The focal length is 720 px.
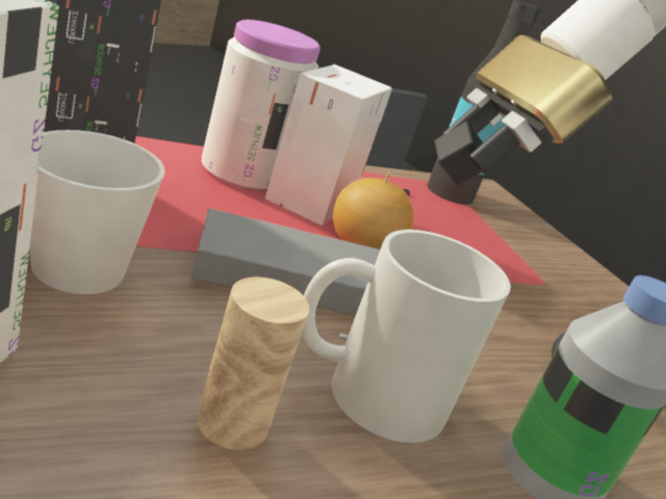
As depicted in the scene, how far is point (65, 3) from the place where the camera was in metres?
0.518

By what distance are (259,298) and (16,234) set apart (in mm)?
131

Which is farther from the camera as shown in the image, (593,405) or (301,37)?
(301,37)

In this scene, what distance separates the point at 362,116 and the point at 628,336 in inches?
13.20

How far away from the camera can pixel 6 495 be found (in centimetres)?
33.5

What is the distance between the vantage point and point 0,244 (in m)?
0.362

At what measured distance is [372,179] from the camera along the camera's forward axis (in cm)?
65.6

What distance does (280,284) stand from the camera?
1.319 feet

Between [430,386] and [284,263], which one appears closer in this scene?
[430,386]

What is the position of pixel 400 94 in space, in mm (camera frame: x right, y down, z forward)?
(237, -550, 2564)

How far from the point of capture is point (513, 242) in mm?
811

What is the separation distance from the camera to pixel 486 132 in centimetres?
82.6

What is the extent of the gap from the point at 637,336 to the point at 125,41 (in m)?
0.414

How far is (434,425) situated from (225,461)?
13.8 centimetres

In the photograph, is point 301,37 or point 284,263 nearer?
point 284,263

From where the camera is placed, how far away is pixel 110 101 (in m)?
0.569

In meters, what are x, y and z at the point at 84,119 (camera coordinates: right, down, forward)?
(-0.197, -0.104, 0.568)

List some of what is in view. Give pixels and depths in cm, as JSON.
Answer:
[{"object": "cylinder", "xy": [251, 362], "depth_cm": 37.8}, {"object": "block", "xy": [458, 153], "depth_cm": 63.9}, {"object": "box", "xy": [326, 140], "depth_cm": 66.8}, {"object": "bottle", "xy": [598, 396], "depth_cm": 41.1}]
